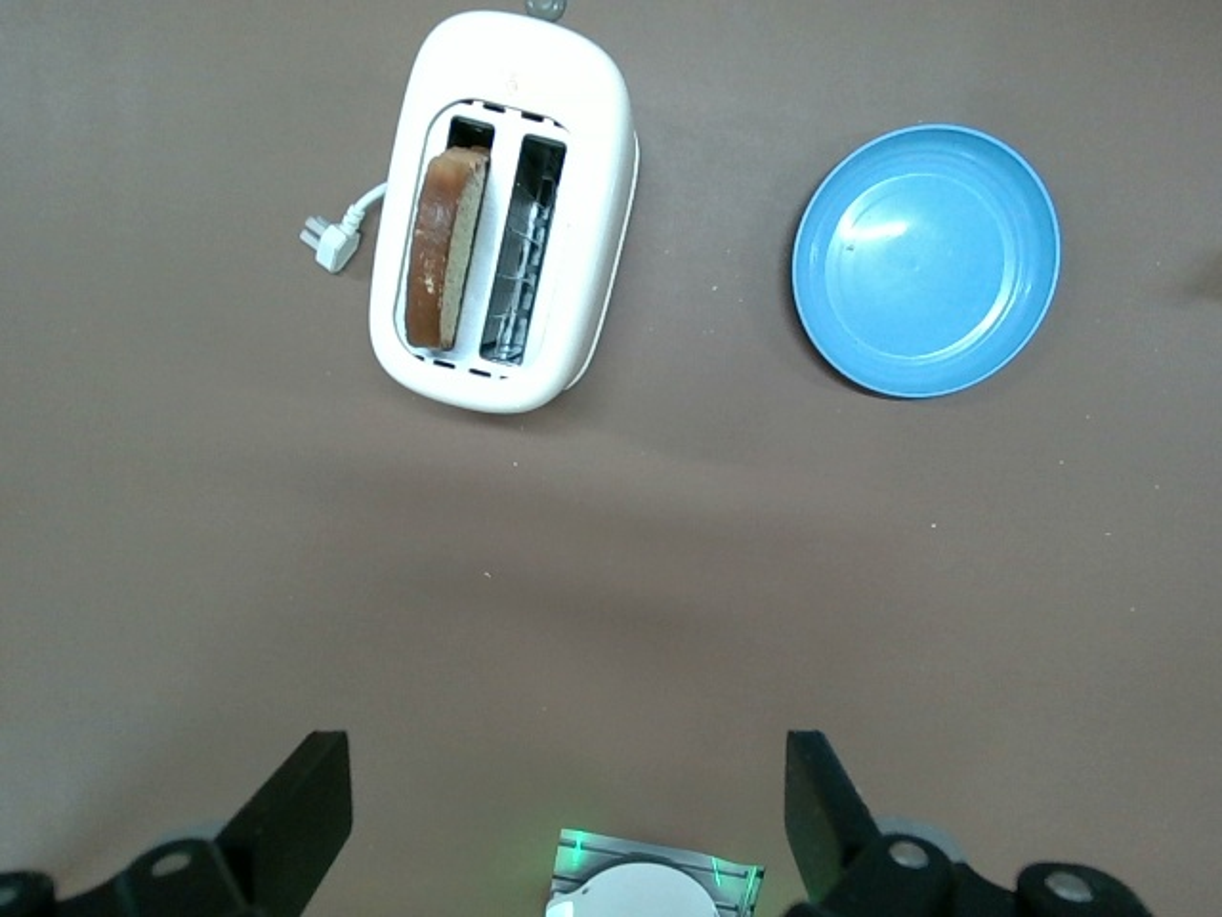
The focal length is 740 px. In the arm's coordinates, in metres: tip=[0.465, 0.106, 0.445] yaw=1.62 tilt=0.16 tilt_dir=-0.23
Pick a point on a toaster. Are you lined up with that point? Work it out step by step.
Toaster: pixel (506, 85)
Where the gripper would land: (629, 410)
Gap right in the image ~ -0.060 m
Gap up in the image ~ 0.207 m
Image right, in the arm's axes = (cos(yaw), sin(yaw)) = (cos(1.62), sin(1.62)) = (-0.049, 0.999)
Image up, in the arm's axes = (-sin(yaw), cos(yaw)) = (-0.999, -0.049)
Move = gap right * image right + gap up * image up = -0.060 * (-0.049, 0.999) + 0.207 * (-0.999, -0.049) = (-0.204, -0.070) m
Goal = tip + move = (0.465, 0.106) + (-0.204, -0.070) = (0.261, 0.036) m
Distance to move = sqrt((-0.204)**2 + (-0.070)**2) = 0.216 m
Lined up (within 0.02 m)? 0.216 >= 0.02, so no
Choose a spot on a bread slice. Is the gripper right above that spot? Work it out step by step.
Bread slice: pixel (447, 214)
Where the gripper would land: (629, 410)
Gap right in the image ~ -0.082 m
Gap up in the image ~ 0.135 m
Image right, in the arm's axes = (cos(yaw), sin(yaw)) = (cos(1.62), sin(1.62)) = (-0.049, 0.999)
Image up, in the arm's axes = (-sin(yaw), cos(yaw)) = (-0.999, -0.049)
Move = gap right * image right + gap up * image up = -0.082 * (-0.049, 0.999) + 0.135 * (-0.999, -0.049) = (-0.131, -0.089) m
Goal = tip + move = (0.465, 0.106) + (-0.131, -0.089) = (0.334, 0.017) m
Distance to move = sqrt((-0.131)**2 + (-0.089)**2) = 0.158 m
Lined up (within 0.02 m)? 0.158 >= 0.02, so no
